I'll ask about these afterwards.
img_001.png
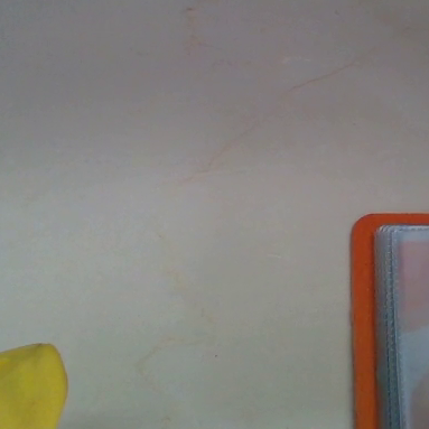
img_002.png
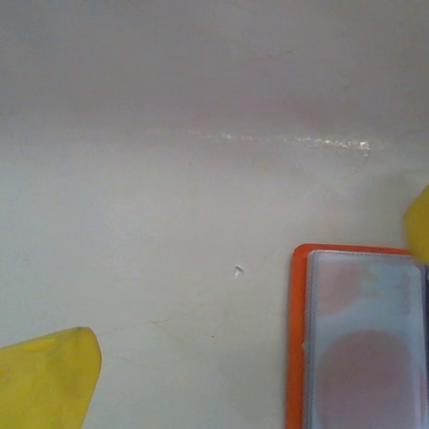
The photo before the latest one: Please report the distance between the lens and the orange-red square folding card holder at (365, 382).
The orange-red square folding card holder at (365, 382) sits about 5.5 in away.
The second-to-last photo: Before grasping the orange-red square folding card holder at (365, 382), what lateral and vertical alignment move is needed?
1.0 in right and 1.5 in down to line up with the orange-red square folding card holder at (365, 382).
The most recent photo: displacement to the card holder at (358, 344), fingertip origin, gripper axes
Estimate: 1.9 in right, 2.5 in down and 2.5 in forward.
